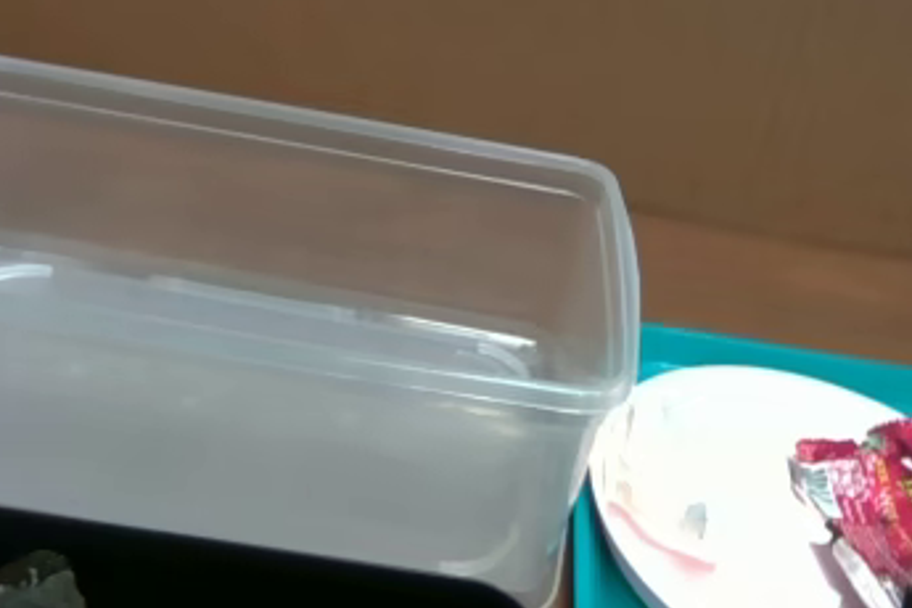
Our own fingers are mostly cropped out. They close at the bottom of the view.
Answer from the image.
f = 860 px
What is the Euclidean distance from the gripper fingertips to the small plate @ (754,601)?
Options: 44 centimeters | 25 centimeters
25 centimeters
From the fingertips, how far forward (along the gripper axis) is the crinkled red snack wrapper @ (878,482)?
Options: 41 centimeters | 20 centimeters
20 centimeters
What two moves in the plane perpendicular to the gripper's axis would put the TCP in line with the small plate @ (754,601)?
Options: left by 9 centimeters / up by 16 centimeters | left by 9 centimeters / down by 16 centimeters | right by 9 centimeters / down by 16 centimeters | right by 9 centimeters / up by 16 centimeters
right by 9 centimeters / down by 16 centimeters
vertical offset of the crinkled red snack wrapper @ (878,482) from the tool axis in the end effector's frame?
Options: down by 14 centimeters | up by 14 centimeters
down by 14 centimeters
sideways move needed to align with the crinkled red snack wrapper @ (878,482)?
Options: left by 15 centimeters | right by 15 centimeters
right by 15 centimeters
